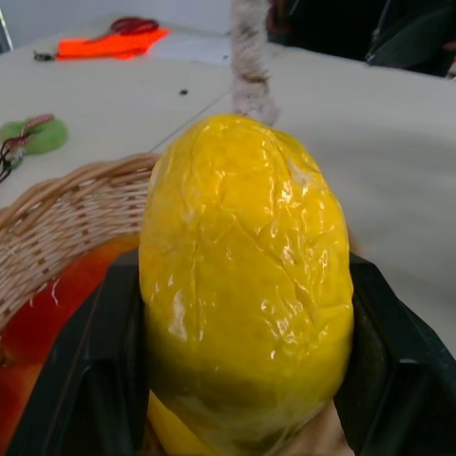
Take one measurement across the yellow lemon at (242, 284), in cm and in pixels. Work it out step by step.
Real size ≈ 3.9 cm
Edge pixels: (141, 294), (349, 275)
Size in pixels = √((349 - 141)² + (294 - 275)²) = 209 px
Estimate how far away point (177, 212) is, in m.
0.068
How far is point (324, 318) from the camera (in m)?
0.064
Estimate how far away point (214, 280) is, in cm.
6.3
